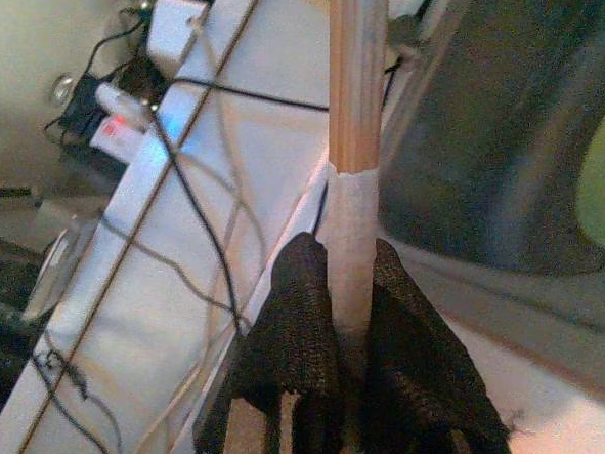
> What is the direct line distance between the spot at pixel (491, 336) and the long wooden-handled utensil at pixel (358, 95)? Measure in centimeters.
18 cm
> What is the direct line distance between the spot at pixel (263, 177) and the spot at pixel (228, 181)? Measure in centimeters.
4 cm
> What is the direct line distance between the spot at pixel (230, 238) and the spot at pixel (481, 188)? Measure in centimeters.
30 cm
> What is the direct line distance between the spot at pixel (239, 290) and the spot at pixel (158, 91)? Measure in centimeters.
26 cm
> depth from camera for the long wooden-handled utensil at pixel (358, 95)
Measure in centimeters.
7 cm
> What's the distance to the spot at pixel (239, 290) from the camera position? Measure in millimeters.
526 mm
